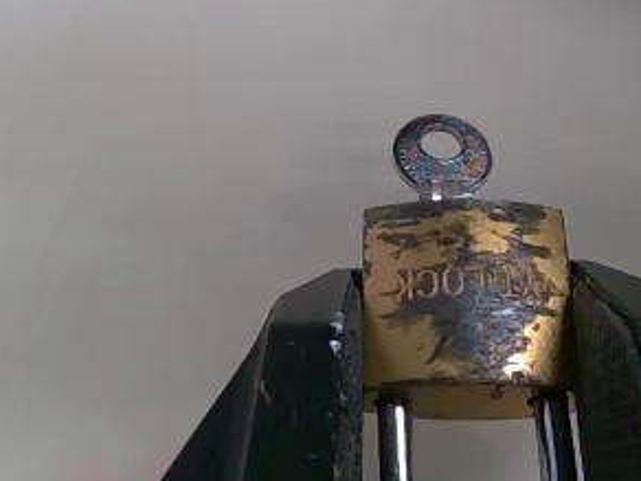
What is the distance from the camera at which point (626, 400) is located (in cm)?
7.2

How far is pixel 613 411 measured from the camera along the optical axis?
0.076 metres

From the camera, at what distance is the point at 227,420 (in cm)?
7.1

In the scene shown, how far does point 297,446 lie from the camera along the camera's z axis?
0.067 m

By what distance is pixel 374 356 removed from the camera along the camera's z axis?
0.090m

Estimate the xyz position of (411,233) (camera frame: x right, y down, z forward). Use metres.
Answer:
(0.010, -0.001, 0.094)

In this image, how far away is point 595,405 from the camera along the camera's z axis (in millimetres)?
83

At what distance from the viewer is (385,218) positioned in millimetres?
96

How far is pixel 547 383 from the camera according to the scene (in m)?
0.088

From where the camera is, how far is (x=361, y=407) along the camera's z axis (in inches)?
3.22
